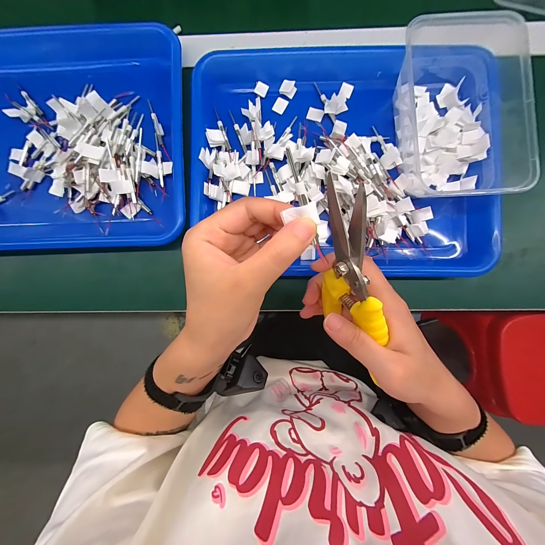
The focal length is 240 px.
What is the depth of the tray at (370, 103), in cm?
26.4
